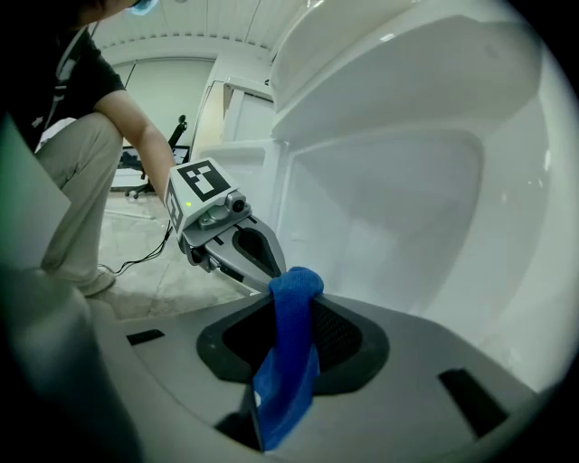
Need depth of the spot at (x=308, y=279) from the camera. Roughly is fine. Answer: 10 centimetres
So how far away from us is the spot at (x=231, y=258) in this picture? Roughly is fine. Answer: 14 centimetres
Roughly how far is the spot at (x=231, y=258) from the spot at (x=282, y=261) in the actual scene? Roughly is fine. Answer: 7 centimetres
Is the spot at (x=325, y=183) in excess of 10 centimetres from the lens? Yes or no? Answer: Yes
